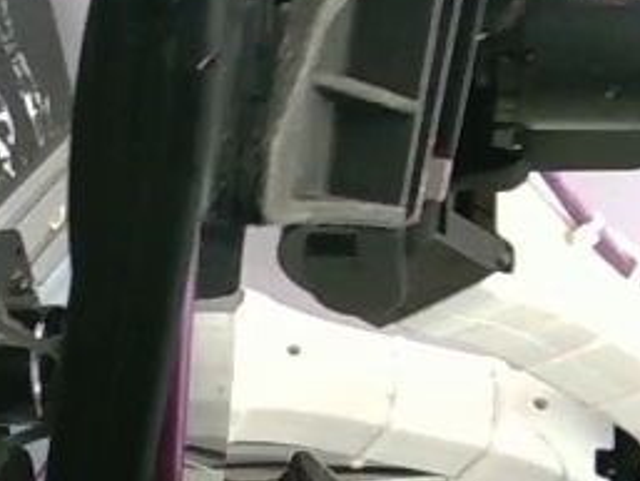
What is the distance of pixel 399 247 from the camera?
1.144 feet

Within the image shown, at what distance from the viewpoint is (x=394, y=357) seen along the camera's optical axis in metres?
0.501

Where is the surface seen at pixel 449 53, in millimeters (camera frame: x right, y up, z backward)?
(26, 38, -232)

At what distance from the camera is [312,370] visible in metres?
0.487

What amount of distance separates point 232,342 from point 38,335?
4.04 inches

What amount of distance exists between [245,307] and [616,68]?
0.240m

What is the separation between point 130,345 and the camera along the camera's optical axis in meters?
0.106

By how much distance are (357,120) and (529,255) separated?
0.192m

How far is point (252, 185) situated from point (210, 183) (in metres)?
0.051

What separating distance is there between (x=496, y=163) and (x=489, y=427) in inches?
7.65

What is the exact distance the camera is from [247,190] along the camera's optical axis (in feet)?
0.517

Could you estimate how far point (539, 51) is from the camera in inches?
11.91

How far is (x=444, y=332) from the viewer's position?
416mm

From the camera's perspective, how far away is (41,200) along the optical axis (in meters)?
0.663

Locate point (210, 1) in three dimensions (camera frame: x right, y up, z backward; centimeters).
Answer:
(-1.0, 2.1, -9.7)

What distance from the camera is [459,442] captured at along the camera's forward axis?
0.496 m

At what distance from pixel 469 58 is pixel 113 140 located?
0.498 feet

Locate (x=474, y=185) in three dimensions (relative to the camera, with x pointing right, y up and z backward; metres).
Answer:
(0.047, 0.016, -0.351)
